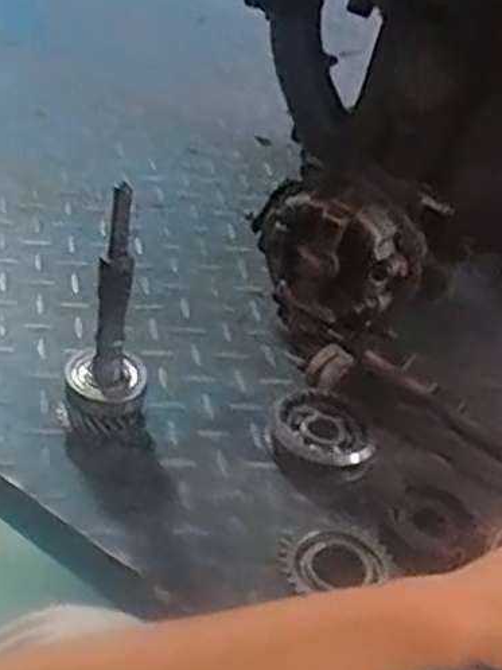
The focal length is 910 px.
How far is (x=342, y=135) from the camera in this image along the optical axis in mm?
751

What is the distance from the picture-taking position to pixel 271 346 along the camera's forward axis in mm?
707

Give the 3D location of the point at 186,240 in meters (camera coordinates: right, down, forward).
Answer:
(-0.057, -0.082, 0.809)

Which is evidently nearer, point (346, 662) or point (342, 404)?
point (346, 662)

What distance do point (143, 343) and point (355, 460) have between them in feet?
0.61

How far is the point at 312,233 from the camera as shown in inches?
25.45

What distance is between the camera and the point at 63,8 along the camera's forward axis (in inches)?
52.66

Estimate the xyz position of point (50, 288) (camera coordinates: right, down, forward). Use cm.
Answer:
(-16.1, -3.7, 72.7)

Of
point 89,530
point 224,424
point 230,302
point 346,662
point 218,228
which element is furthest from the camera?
point 218,228

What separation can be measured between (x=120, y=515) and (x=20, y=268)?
0.28 meters

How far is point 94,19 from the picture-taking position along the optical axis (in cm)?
133.5

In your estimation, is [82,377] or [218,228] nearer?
[82,377]

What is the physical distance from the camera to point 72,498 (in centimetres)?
55.9

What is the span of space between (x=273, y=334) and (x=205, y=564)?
0.791ft

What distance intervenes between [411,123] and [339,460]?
0.881 ft

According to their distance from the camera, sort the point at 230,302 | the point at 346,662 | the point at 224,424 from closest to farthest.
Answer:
the point at 346,662 → the point at 224,424 → the point at 230,302

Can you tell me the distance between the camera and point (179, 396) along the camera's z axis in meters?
0.64

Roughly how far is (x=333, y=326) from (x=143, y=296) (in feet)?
0.51

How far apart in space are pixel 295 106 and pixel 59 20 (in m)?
0.65

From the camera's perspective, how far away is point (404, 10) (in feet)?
2.05

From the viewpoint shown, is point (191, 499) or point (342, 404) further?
point (342, 404)

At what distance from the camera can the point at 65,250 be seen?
2.519ft

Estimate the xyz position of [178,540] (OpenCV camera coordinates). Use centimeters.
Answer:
(-4.4, 12.4, 53.9)
